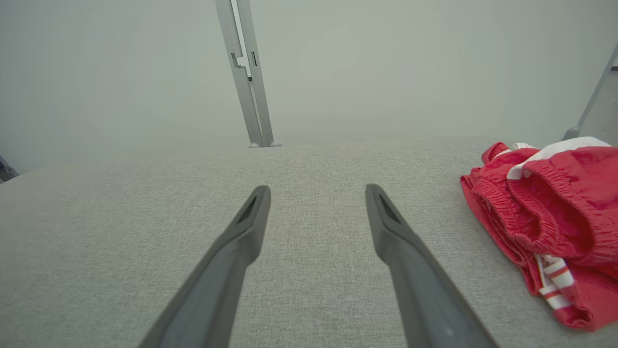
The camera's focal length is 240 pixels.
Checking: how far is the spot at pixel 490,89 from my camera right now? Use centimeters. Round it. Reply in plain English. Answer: The spot at pixel 490,89 has a depth from the camera of 66cm.
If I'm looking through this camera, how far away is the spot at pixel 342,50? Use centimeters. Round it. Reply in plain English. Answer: The depth of the spot at pixel 342,50 is 62cm.
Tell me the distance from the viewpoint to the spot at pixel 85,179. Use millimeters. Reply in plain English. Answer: The camera is separated from the spot at pixel 85,179 by 406mm.
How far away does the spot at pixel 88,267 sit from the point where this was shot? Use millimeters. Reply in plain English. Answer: The estimated depth of the spot at pixel 88,267 from the camera is 239mm.
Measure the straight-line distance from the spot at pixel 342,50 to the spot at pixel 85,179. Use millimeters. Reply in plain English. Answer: Between the spot at pixel 342,50 and the spot at pixel 85,179, the distance is 620mm.
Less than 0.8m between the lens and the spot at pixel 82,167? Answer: Yes
